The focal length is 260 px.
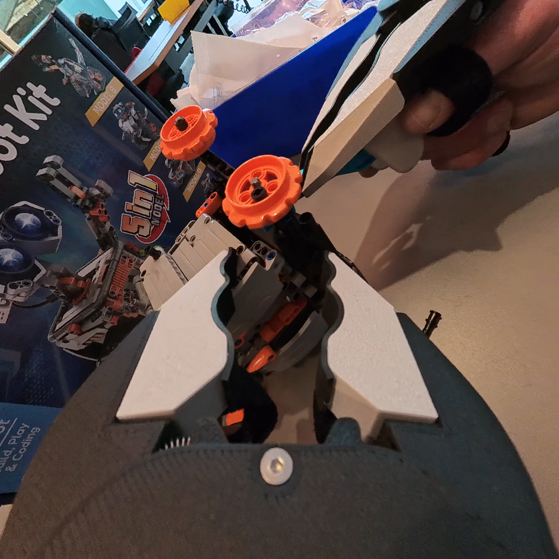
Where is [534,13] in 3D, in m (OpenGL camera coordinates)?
(0.114, 0.118, -0.121)

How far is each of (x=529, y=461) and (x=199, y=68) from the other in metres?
0.398

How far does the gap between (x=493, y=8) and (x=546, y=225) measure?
133 millimetres

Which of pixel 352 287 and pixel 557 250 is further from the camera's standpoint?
pixel 557 250

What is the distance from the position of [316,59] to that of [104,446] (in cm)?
32.1

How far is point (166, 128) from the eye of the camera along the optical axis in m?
0.164

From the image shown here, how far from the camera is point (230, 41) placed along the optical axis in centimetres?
25.4

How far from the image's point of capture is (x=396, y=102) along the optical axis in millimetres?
127

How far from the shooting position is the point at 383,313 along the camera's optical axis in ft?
0.299

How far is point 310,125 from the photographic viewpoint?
0.319 metres

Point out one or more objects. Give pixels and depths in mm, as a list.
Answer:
- table [493,342]: 162 mm
- grey-and-black brick model [264,284]: 134 mm

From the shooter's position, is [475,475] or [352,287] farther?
[352,287]

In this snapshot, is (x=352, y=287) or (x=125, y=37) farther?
(x=125, y=37)

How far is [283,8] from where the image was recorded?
14.04 inches

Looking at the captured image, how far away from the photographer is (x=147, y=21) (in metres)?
3.818

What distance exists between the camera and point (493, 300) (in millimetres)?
172

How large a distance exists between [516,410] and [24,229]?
32.2cm

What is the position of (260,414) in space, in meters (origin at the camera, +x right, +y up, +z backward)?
(-0.015, -0.104, -0.201)
